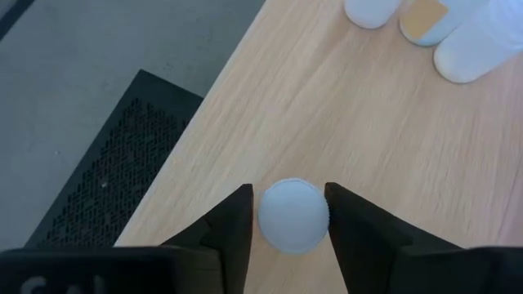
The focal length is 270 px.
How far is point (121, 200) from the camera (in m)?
0.492
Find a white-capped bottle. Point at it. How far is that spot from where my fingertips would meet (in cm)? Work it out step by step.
Where the fingertips would meet: at (288, 196), depth ≈ 11.0 cm
White-capped bottle: at (293, 214), depth ≈ 9.2 cm
Ahead = object depth − fingertip depth = 9.2 − 11.0 = -1.8 cm
Right of the fingertips ≈ 0.0 cm
Down from the fingertips ≈ 0.3 cm
Total distance = √(ahead² + right² + down²) = √((-1.8)² + 0.0² + 0.3²) = 1.8 cm
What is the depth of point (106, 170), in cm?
50.2
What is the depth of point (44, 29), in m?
1.218
